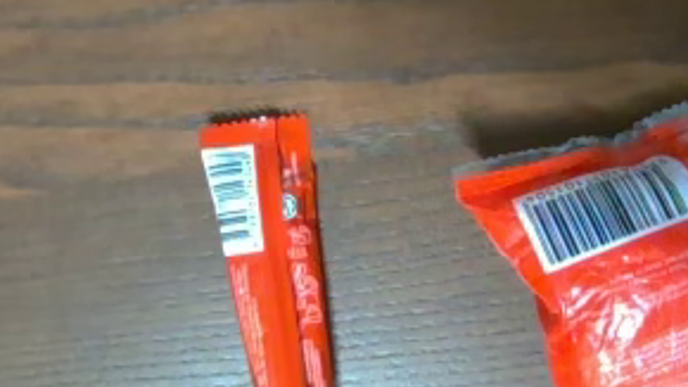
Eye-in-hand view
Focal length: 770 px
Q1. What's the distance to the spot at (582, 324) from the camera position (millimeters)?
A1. 199

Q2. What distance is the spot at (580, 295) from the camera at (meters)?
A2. 0.198

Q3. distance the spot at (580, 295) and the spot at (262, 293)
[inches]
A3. 3.6

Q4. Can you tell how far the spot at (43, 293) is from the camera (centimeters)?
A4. 24.9

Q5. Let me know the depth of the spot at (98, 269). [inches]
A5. 9.7

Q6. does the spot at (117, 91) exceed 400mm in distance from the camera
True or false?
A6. False

